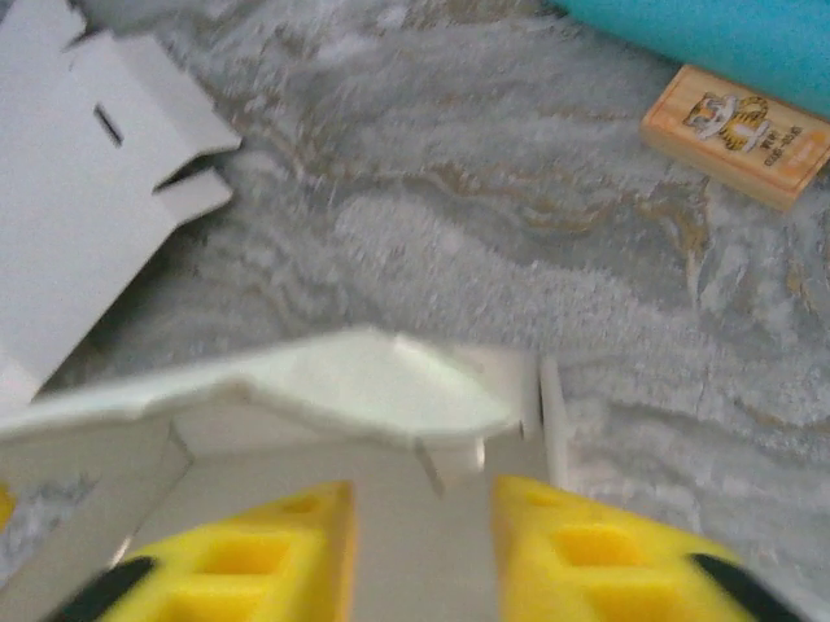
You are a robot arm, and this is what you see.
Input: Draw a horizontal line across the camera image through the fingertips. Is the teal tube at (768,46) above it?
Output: Yes.
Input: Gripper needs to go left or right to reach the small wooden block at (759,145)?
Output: Should be right.
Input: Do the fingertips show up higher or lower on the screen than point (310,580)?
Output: The fingertips are higher in the shot.
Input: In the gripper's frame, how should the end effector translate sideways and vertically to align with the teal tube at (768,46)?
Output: Go 11.7cm right and 8.1cm up.
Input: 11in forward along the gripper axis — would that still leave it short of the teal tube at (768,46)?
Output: No
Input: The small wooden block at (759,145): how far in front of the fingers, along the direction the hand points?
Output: Still 11.4cm.
